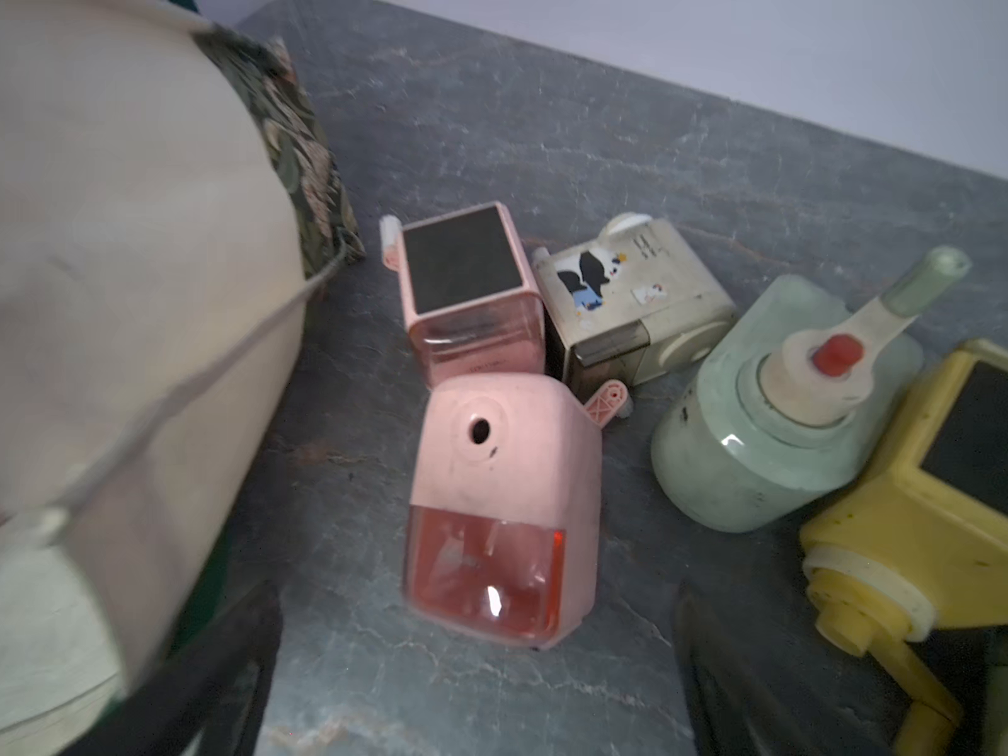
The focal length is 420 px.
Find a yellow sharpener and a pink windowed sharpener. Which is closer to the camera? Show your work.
Yellow sharpener: at (941, 547), depth ≈ 12.1 cm
Pink windowed sharpener: at (470, 295), depth ≈ 16.3 cm
Comparison: 12.1 < 16.3
Answer: yellow sharpener
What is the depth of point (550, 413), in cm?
13.5
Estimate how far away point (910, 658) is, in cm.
14.7
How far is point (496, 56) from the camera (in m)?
0.37
